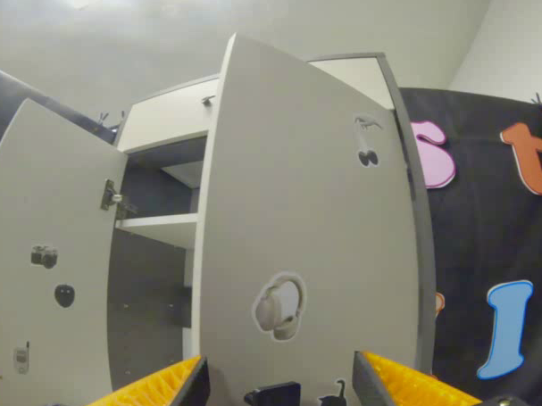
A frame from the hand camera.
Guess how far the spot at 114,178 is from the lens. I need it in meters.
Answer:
0.475 m.
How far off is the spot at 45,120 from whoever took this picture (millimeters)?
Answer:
313 mm.
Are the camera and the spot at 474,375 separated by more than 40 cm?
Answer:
Yes.
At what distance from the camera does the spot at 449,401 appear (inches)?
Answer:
2.6 in.
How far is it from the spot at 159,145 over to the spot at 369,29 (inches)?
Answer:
67.4 in.
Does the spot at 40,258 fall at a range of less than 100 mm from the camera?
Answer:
No.
